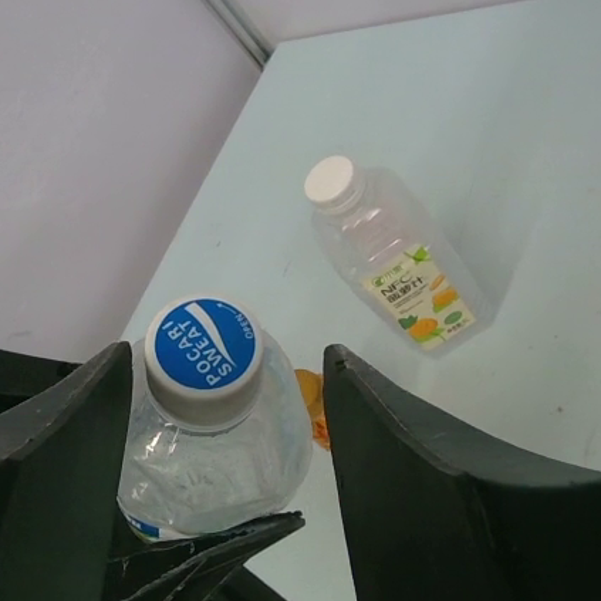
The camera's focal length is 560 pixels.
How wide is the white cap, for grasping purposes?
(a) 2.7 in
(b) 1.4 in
b
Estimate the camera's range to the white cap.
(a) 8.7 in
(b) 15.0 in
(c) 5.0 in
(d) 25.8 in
b
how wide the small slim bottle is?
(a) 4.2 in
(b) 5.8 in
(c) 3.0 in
c
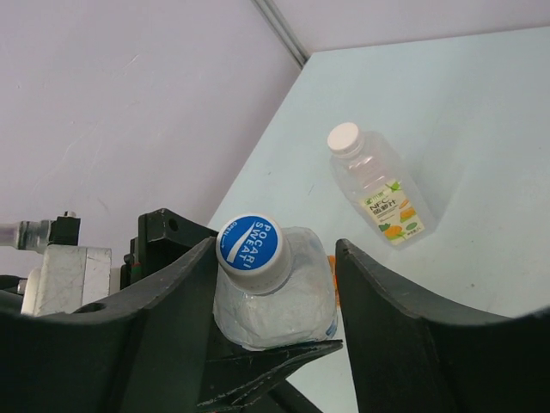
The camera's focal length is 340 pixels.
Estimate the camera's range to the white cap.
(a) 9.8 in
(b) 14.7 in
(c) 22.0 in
b
